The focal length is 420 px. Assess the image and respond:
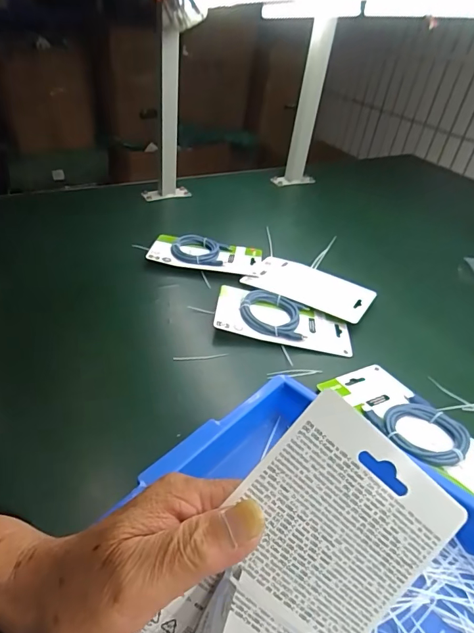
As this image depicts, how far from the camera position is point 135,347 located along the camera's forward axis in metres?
0.51

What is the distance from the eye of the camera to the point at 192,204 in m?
0.91

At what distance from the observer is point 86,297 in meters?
0.58

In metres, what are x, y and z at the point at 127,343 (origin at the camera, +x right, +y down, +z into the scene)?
(-0.141, 0.035, 0.512)

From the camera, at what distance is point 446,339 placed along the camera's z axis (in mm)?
598

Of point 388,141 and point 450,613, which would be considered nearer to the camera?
point 450,613

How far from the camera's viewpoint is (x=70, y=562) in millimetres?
173

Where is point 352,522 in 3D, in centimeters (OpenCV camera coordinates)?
(5.3, 9.8, 19.9)

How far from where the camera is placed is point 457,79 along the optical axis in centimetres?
176.0

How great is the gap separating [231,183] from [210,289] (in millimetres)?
448

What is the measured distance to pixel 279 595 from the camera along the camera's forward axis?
0.19 meters

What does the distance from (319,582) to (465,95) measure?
6.682ft

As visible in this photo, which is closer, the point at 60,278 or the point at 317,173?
the point at 60,278

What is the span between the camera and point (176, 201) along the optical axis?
895 mm

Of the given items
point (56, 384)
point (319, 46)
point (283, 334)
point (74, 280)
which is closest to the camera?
point (56, 384)

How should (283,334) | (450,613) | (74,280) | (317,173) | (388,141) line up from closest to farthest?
(450,613) < (283,334) < (74,280) < (317,173) < (388,141)

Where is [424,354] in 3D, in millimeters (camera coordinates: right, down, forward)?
(237, 52, 564)

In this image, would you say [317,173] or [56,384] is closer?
[56,384]

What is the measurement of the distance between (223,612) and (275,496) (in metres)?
0.06

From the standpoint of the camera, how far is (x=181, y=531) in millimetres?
172

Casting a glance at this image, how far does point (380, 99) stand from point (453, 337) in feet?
6.04

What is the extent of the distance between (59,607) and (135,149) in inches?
82.26
